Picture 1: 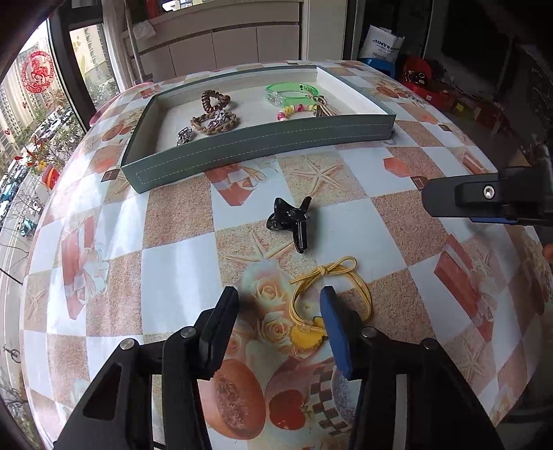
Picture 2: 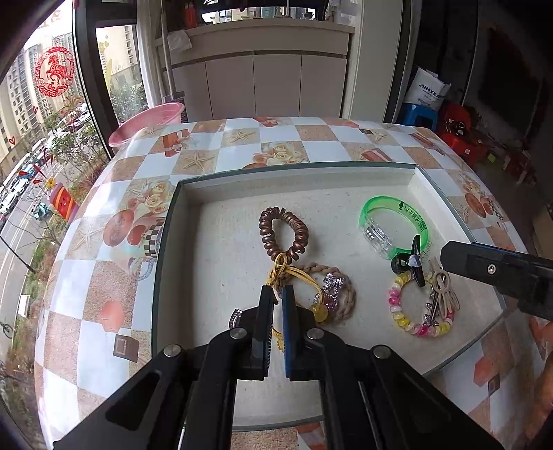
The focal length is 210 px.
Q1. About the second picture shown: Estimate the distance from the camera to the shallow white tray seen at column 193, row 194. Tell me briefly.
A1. About 0.207 m.

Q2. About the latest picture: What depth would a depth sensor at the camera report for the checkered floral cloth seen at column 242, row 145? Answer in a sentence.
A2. Its depth is about 0.303 m.

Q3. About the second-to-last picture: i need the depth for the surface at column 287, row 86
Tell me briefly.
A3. Looks like 0.266 m.

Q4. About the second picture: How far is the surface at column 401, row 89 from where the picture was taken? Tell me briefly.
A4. Approximately 0.964 m.

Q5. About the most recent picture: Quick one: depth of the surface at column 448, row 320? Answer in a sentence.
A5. The surface at column 448, row 320 sits about 0.129 m away.

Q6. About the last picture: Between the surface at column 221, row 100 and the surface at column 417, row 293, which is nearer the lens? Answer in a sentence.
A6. The surface at column 417, row 293 is in front.

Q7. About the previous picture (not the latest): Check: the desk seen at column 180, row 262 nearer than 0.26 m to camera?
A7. Yes.

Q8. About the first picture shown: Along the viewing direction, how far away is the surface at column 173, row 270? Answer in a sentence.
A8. It's 0.136 m away.

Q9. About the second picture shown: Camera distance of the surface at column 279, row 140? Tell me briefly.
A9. Somewhere near 0.311 m.

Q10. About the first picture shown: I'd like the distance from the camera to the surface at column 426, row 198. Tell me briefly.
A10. About 0.089 m from the camera.

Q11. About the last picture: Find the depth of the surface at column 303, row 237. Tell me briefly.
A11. Roughly 0.174 m from the viewpoint.

